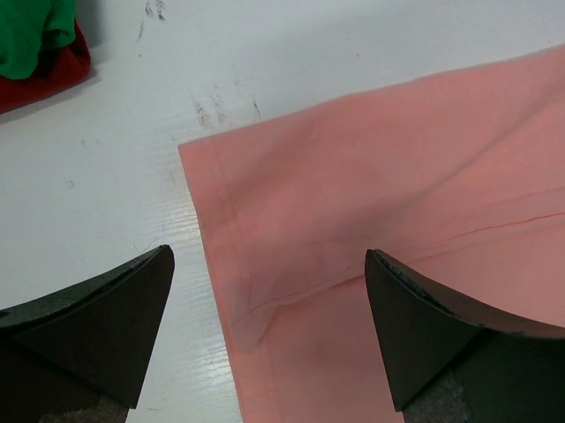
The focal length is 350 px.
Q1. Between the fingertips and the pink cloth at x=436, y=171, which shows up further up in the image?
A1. The pink cloth at x=436, y=171

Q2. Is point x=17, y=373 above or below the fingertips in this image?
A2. Below

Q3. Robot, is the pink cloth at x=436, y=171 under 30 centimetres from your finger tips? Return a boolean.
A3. True

